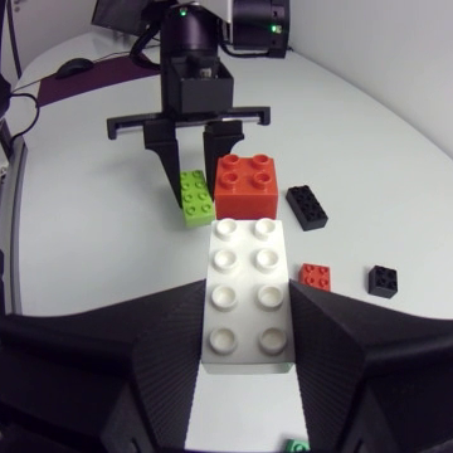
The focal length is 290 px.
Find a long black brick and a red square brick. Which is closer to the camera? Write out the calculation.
Long black brick: pixel (307, 204), depth ≈ 36.7 cm
Red square brick: pixel (247, 188), depth ≈ 15.0 cm
Comparison: 15.0 < 36.7
Closer: red square brick
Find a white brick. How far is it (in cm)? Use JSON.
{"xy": [248, 296], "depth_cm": 10.6}
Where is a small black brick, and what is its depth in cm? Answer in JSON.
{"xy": [383, 279], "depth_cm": 30.2}
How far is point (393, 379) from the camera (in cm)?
3.6
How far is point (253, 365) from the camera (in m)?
0.09
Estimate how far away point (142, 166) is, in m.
0.41
